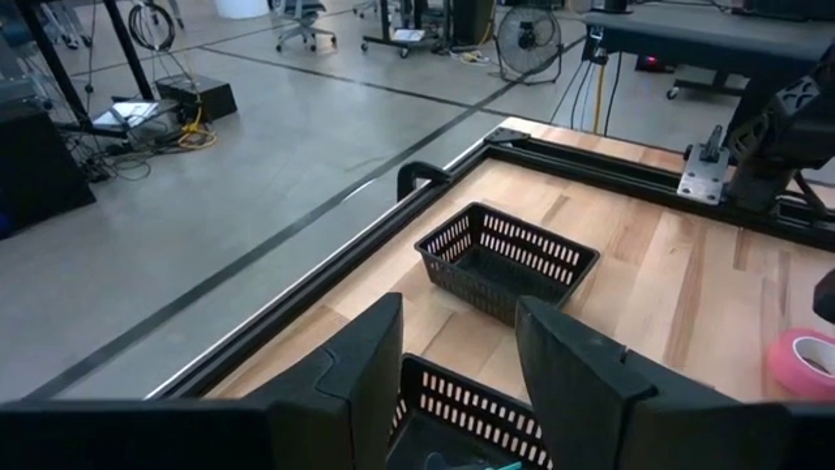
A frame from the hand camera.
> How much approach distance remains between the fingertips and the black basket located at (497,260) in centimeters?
About 35.9 cm.
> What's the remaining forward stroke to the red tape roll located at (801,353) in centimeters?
About 22.7 cm.
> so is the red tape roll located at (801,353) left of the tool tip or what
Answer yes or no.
No.
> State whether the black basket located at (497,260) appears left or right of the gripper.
Right.
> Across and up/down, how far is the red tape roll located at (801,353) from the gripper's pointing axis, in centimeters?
Right by 33.6 cm and down by 17.3 cm.
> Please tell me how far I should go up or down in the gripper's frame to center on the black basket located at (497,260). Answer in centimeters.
Down by 13.7 cm.
